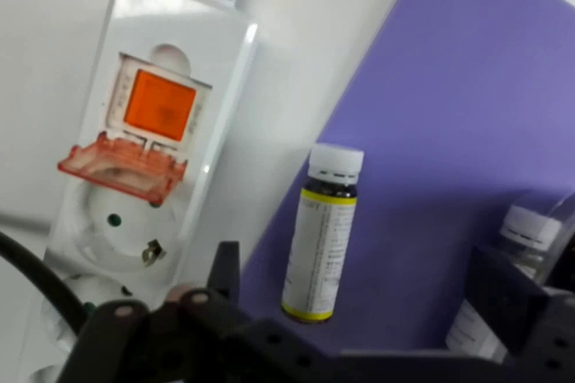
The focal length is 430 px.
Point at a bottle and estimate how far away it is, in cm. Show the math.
Location: (324, 218)
Edges: (306, 322), (337, 145)
Apparent size = √((337 − 306)² + (322 − 145)²) = 180 px
Real size ≈ 7.7 cm
Depth = focal length × real size / apparent size = 430 × 7.7 / 180 = 18.4 cm
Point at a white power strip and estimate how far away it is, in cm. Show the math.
Location: (172, 64)
Edges: (81, 128), (212, 172)
Apparent size = √((212 − 81)² + (172 − 128)²) = 138 px
Real size ≈ 4.7 cm
Depth = focal length × real size / apparent size = 430 × 4.7 / 138 = 14.6 cm
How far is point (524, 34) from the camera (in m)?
0.180
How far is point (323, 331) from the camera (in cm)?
21.3
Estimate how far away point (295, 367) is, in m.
0.083
